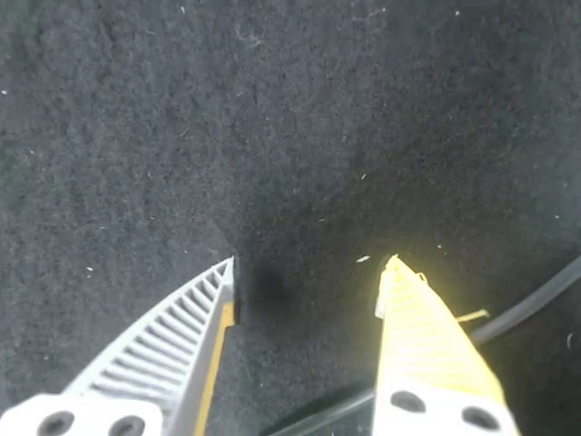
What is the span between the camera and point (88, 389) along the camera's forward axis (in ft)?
0.246

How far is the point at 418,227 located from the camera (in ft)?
0.412

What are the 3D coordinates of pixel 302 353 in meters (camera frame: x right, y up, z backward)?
(0.007, -0.044, -0.128)

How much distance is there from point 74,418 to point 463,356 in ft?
0.240

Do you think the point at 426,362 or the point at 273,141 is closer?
the point at 426,362

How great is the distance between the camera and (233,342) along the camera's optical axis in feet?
0.420

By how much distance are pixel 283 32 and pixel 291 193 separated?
4.9 centimetres

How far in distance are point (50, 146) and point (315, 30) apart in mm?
88

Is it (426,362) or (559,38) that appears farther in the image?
(559,38)

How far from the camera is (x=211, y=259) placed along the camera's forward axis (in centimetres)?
12.8

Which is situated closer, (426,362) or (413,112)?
(426,362)

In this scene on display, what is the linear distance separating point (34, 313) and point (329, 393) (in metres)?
0.095

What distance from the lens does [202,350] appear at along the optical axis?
8.8 centimetres

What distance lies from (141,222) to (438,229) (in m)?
0.091

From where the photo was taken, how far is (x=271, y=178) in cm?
12.6

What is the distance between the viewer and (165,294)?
12.8cm

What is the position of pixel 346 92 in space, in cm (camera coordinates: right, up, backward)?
(2.0, 3.6, -12.5)

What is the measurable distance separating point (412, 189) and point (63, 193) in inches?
4.22

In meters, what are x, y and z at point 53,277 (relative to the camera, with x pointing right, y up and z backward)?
(-0.070, -0.020, -0.129)

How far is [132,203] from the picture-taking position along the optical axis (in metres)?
0.128

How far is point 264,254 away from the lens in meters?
0.127
